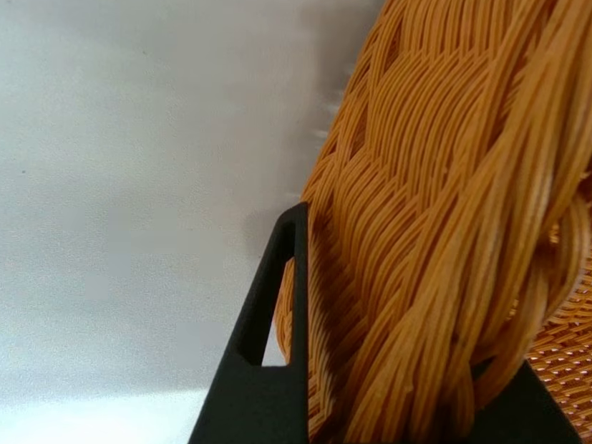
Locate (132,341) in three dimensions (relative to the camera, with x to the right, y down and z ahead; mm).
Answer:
(-61, 45, 176)

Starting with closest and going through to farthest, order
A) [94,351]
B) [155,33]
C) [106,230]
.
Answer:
[155,33] → [106,230] → [94,351]

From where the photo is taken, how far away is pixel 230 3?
12.2 centimetres

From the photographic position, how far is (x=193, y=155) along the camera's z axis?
0.464 feet

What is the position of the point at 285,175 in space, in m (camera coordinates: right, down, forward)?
(-0.003, -0.016, 0.158)

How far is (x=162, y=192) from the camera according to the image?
145 mm

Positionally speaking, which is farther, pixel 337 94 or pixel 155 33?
pixel 337 94

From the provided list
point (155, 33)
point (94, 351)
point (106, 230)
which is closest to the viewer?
point (155, 33)

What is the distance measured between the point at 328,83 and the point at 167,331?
0.360 ft

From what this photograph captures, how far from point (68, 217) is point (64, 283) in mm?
25

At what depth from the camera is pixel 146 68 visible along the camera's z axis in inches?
4.87

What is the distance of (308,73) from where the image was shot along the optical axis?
140 mm

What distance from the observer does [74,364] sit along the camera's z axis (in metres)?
0.173

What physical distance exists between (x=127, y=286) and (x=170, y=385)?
6.3cm

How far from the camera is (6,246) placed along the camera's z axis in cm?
13.8

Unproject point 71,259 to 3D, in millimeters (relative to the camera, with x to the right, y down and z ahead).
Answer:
(-70, 12, 147)

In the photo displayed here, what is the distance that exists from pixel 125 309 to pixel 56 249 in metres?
0.034

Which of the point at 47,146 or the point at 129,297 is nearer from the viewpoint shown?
the point at 47,146

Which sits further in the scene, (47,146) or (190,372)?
(190,372)

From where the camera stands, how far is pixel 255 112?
0.141 metres

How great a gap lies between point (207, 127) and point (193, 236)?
39 mm

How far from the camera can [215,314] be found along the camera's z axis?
18.4 centimetres
